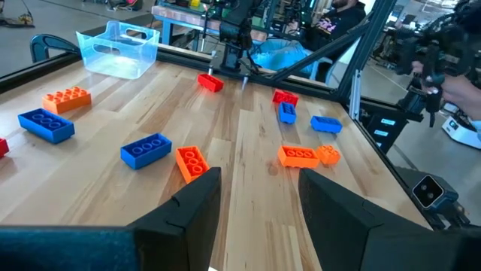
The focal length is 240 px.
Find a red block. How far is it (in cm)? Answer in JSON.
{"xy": [209, 82], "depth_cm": 62.0}
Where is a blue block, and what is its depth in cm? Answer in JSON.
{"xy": [40, 121], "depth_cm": 34.1}
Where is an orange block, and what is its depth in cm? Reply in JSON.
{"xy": [61, 102], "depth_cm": 39.6}
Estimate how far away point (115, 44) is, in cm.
52.1
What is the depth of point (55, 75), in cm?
50.1
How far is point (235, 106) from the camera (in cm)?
57.7
